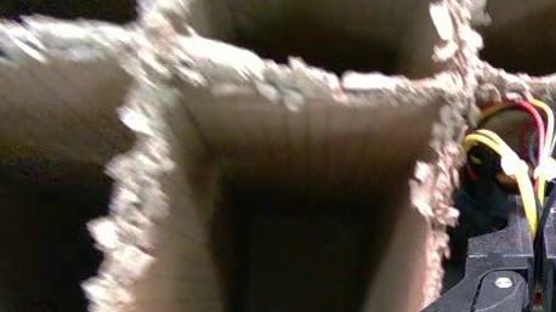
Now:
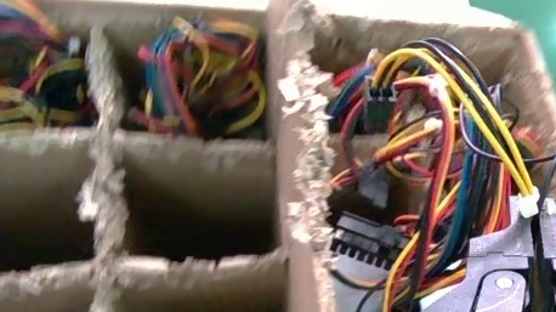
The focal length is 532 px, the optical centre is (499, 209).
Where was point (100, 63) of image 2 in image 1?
out of view
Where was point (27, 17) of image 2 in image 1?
out of view
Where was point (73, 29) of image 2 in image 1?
out of view
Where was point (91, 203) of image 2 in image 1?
out of view
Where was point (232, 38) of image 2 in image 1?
out of view
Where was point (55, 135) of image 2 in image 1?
out of view
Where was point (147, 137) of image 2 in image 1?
out of view
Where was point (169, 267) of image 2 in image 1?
[263, 69]
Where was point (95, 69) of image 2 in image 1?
out of view
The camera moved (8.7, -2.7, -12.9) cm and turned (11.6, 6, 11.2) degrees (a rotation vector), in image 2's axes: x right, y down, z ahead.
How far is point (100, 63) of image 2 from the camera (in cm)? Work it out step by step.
Match in image 1: out of view, so can't triangulate
Depth by eye ≈ 30.7 cm
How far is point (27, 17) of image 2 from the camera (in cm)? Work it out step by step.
Match in image 1: out of view, so can't triangulate
Depth by eye ≈ 28.3 cm
